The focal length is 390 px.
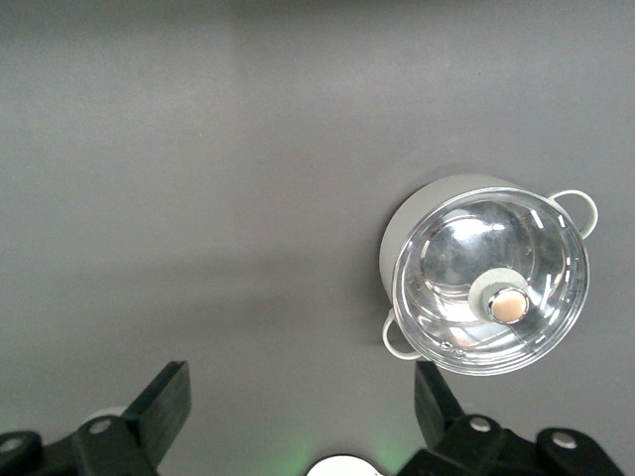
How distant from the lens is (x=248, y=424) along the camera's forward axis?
0.675m

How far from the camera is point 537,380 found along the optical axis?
64.1 cm

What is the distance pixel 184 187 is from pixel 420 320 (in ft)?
1.272

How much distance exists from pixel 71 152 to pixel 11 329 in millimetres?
327

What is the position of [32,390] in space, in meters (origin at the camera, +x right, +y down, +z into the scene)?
(-0.505, 0.264, 0.667)

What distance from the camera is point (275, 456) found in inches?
27.20

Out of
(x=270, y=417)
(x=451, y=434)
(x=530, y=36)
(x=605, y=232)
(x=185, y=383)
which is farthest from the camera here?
(x=270, y=417)

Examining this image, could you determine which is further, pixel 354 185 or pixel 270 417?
pixel 270 417

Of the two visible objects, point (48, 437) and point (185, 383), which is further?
point (48, 437)

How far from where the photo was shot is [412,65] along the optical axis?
0.524 metres

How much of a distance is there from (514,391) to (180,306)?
577 millimetres

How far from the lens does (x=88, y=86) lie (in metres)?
0.539

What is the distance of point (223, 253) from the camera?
59.7cm

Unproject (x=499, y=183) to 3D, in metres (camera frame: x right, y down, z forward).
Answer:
(0.230, -0.071, 0.490)

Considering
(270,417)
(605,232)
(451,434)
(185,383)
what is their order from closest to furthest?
(451,434) < (185,383) < (605,232) < (270,417)

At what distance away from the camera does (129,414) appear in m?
0.117

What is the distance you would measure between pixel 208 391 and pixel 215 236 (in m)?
0.277

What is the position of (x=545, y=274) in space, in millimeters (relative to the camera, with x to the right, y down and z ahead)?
(313, 48, 529)

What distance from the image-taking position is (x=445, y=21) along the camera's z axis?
0.509 metres

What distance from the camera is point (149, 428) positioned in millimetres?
118

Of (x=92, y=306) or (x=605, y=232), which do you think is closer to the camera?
(x=605, y=232)

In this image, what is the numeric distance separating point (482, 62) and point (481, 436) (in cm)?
54.5

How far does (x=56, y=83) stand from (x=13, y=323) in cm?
39.8
